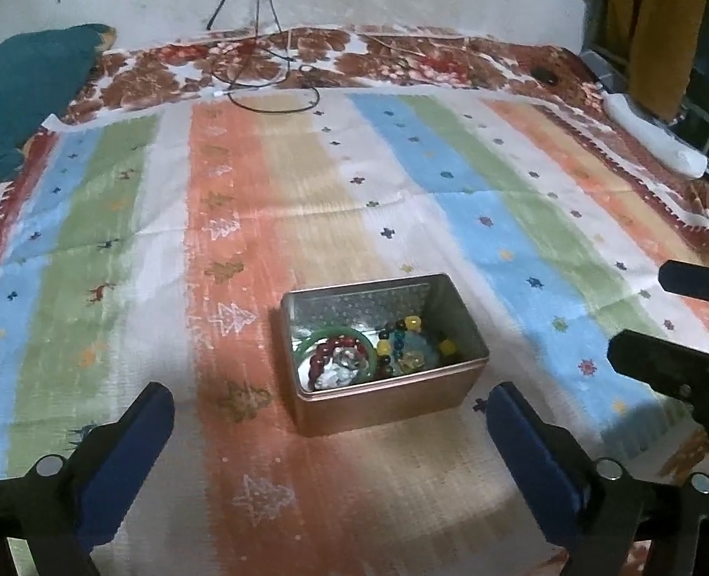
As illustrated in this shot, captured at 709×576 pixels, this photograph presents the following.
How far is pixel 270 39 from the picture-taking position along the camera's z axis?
0.88m

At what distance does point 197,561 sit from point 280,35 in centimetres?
111.5

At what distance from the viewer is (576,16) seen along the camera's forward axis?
40.12 inches

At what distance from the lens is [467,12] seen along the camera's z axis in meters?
0.99

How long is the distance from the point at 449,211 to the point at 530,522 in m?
0.38

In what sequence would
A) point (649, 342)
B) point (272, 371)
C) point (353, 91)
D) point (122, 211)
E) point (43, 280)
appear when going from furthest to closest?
point (353, 91), point (122, 211), point (43, 280), point (272, 371), point (649, 342)

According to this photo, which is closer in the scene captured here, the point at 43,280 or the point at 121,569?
the point at 121,569

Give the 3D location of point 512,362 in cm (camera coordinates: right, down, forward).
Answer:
(14.9, 7.0, 34.1)

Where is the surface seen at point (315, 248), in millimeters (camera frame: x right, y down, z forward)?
(-43, -44, 426)

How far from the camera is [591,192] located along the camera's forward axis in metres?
0.60

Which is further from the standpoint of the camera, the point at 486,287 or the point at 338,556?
the point at 486,287

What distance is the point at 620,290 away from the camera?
43.1 cm

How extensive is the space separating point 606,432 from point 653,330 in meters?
0.20

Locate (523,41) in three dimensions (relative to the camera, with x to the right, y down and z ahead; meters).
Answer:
(0.622, -0.871, 1.090)

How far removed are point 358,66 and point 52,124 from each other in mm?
732

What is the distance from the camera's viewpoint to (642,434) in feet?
0.94

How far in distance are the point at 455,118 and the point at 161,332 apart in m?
0.69

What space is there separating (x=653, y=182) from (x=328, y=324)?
2.891ft

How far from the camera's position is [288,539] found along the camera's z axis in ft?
0.71

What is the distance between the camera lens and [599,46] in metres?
1.03

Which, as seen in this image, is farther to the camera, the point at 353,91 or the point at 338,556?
the point at 353,91

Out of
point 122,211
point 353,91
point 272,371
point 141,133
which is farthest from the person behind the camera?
point 353,91

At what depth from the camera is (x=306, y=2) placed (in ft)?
2.87
